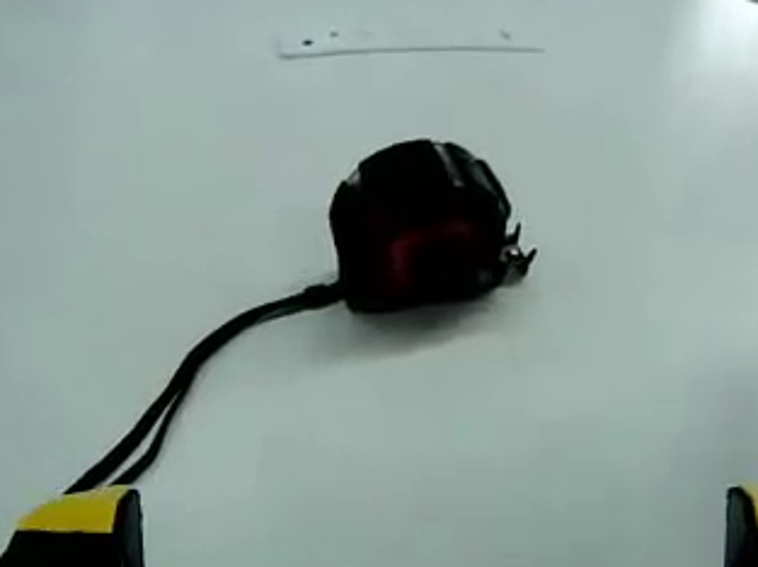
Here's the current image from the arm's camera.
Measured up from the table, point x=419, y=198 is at 7.9cm.
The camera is 22.3cm above the table.
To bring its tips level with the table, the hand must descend 10.3cm.
